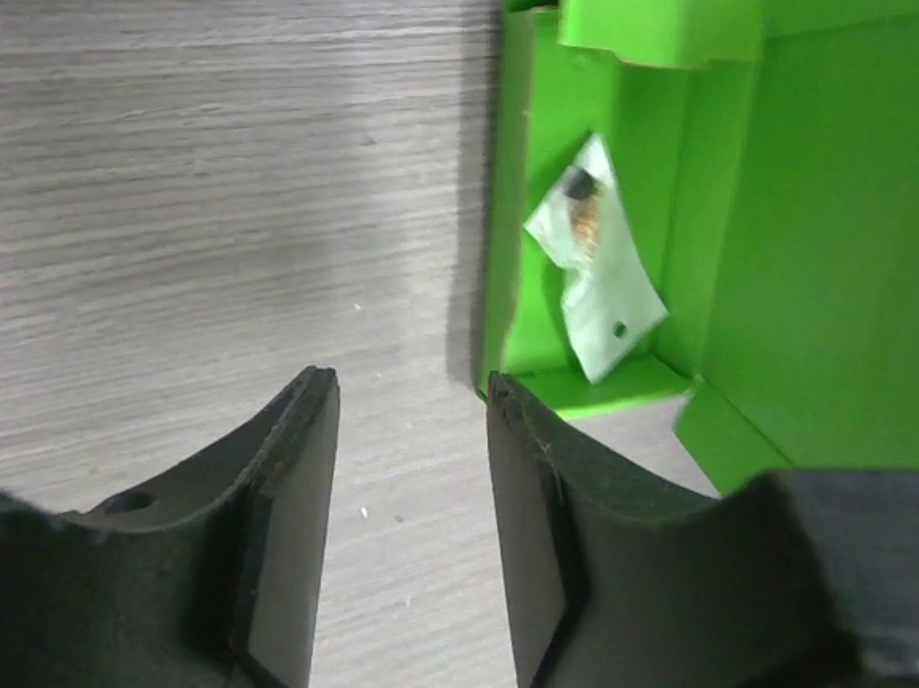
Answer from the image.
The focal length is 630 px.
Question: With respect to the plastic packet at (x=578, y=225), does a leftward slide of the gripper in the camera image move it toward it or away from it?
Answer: away from it

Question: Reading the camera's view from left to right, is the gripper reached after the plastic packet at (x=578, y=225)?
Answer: no

